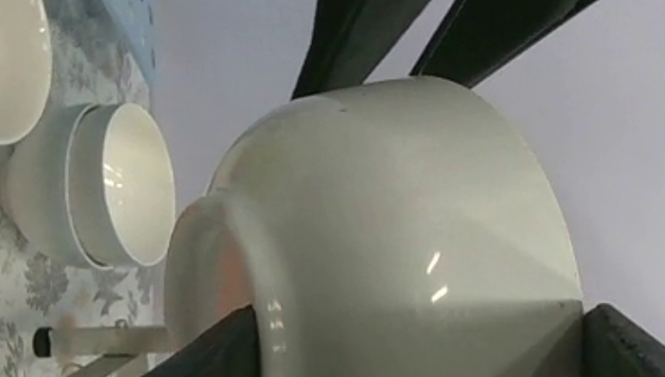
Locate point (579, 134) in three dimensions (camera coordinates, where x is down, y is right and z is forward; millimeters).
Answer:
(-55, 251, 770)

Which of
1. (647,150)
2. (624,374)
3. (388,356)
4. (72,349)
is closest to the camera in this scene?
(624,374)

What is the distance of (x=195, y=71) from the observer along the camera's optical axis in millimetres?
840

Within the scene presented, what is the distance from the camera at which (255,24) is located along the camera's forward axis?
830mm

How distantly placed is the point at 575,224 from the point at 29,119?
0.528 meters

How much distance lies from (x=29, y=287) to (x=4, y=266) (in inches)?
1.40

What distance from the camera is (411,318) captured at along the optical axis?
13.2 cm

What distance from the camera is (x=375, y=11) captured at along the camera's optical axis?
19.5cm

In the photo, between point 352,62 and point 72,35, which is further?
point 72,35

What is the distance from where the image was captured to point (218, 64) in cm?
83.6

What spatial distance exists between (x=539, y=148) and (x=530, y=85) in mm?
65

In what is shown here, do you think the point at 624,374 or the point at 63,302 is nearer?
the point at 624,374

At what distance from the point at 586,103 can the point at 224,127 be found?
37.4 centimetres

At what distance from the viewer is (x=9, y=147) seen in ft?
1.916

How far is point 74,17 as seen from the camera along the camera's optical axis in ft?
2.259

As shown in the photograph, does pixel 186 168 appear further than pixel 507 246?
Yes

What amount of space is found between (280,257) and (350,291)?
0.015 metres

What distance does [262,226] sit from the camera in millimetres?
145

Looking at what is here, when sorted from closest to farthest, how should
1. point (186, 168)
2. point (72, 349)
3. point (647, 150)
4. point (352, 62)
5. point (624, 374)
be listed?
point (624, 374)
point (352, 62)
point (72, 349)
point (647, 150)
point (186, 168)

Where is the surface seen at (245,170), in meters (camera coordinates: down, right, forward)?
(-0.003, -0.017, 0.157)

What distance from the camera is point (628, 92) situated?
0.763 metres

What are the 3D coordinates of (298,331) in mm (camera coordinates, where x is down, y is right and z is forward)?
(25, -6, 136)

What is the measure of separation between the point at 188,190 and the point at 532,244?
722 mm
